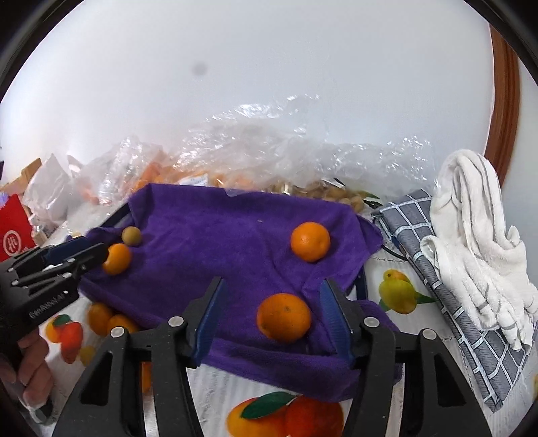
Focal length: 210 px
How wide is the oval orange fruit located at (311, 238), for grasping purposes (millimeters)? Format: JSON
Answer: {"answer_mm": 42}
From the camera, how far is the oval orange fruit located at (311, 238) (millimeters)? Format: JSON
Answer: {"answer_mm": 208}
